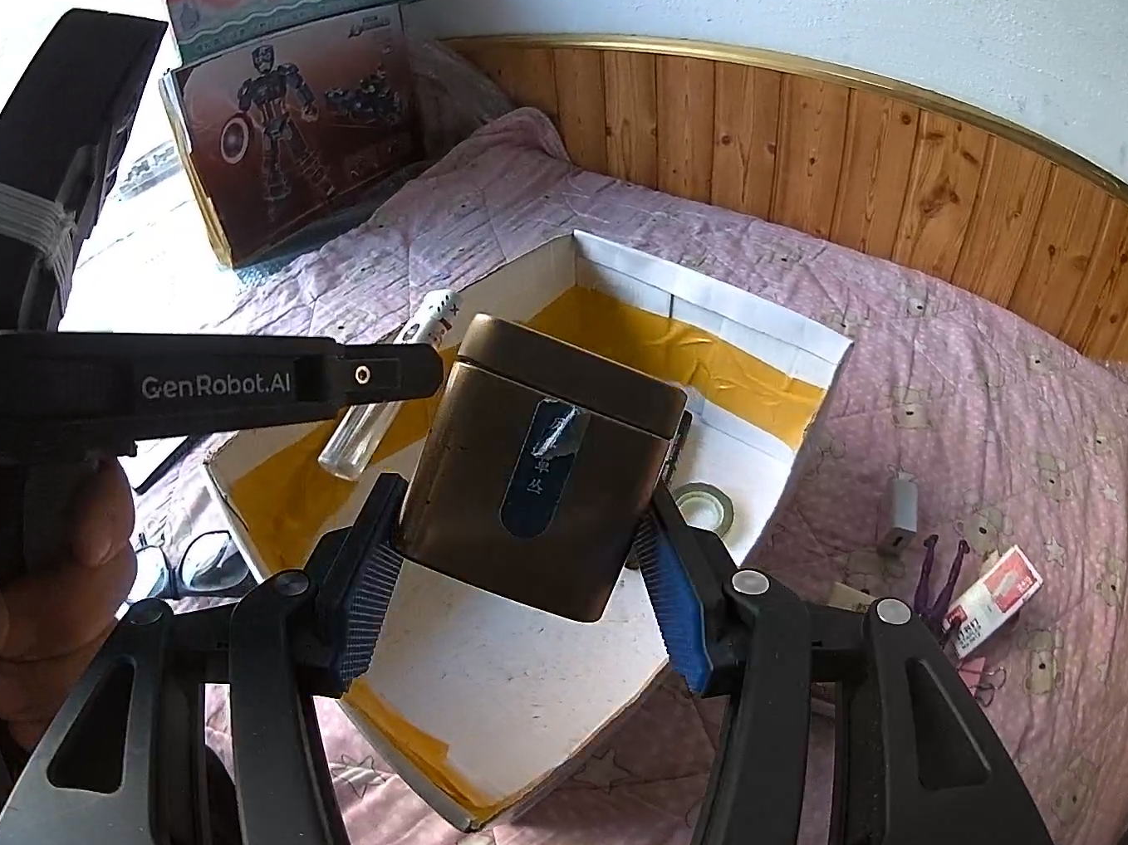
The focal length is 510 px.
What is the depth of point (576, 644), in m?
0.26
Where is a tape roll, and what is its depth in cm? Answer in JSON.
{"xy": [704, 505], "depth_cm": 31.0}
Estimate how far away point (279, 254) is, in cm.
70.7
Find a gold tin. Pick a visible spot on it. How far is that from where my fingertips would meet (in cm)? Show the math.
Where the fingertips would meet: at (523, 492), depth ≈ 12.9 cm
Gold tin: at (545, 462), depth ≈ 9.4 cm
Forward = object depth - fingertip depth = 9.4 - 12.9 = -3.5 cm
Right of the fingertips ≈ 0.4 cm
Down from the fingertips ≈ -1.6 cm
Distance = sqrt(forward^2 + right^2 + down^2) = sqrt((-3.5)^2 + 0.4^2 + (-1.6)^2) = 3.9 cm
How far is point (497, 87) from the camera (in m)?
0.81
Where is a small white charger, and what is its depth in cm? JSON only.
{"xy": [904, 510], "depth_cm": 25.5}
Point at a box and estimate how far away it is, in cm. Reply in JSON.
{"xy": [761, 321], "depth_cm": 29.4}
